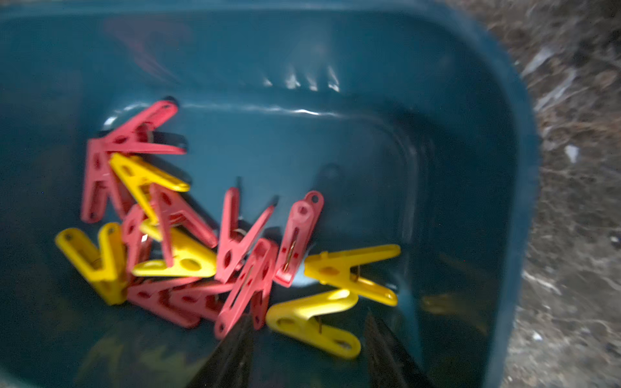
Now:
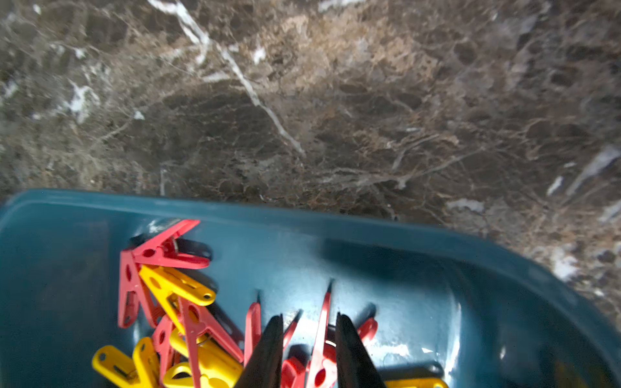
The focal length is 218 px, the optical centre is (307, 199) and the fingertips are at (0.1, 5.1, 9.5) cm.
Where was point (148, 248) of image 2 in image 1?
[120, 135]
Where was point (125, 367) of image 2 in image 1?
[91, 254]
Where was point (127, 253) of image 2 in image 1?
[96, 141]
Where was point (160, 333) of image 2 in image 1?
[129, 223]
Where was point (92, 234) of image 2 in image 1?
[61, 118]
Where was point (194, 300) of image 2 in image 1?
[168, 185]
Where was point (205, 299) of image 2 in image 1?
[180, 185]
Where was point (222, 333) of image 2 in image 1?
[196, 217]
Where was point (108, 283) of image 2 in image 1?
[73, 174]
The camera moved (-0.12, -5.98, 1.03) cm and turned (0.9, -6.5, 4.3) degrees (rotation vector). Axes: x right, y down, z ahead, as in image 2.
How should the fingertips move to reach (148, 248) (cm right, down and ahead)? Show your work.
In image 1: (120, 135)
Lens distortion: small, but non-square pixels can throw off triangulation
Depth by eye: about 14.7 cm
Right of the camera: about -10.7 cm
Down from the camera: about 3.1 cm
Offset = (right, down, depth) - fingertips = (-10.7, 3.1, 14.7) - (0.1, 5.1, 9.5) = (-10.8, -2.0, 5.2) cm
Between the fingers? no
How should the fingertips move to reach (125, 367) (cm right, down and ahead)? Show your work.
In image 1: (91, 254)
Lens distortion: small, but non-square pixels can throw off triangulation
Depth by eye: about 14.8 cm
Right of the camera: about -12.4 cm
Down from the camera: about 10.7 cm
Offset = (right, down, depth) - fingertips = (-12.4, 10.7, 14.8) - (0.1, 5.1, 9.5) = (-12.5, 5.6, 5.3) cm
Between the fingers? no
